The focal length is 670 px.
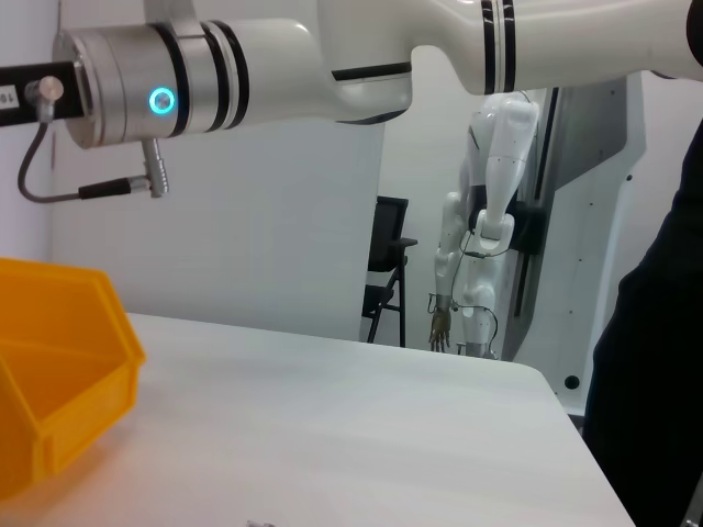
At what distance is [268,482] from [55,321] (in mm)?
195

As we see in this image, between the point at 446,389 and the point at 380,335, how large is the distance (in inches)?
85.80

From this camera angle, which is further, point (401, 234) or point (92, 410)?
point (401, 234)

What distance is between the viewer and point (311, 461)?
1.622 ft

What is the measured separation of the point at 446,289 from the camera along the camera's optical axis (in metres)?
2.451

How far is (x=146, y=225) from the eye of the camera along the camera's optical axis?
2.755 feet

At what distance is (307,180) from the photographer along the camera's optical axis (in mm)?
820

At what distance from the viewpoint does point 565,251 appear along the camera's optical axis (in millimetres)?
2003

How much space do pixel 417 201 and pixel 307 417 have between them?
2.209 metres

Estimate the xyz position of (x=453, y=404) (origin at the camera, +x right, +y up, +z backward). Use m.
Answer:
(0.104, -0.132, -0.637)

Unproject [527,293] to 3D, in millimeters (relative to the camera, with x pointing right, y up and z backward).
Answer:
(563, -84, -2058)

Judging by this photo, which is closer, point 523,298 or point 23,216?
point 23,216

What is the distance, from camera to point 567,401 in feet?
6.858

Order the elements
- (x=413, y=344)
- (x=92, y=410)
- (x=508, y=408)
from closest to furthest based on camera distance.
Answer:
(x=92, y=410)
(x=508, y=408)
(x=413, y=344)

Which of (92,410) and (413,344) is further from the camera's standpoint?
(413,344)

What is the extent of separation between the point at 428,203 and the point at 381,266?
1.072ft

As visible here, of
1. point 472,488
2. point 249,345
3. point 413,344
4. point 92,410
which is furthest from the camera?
point 413,344

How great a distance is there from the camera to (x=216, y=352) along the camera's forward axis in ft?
2.325

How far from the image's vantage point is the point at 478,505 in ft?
1.514

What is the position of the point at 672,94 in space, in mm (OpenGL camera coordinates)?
(1284, 671, -2642)

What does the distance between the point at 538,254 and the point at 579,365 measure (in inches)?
14.55

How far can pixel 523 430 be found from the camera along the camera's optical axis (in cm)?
59.7

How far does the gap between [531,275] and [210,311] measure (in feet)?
4.590
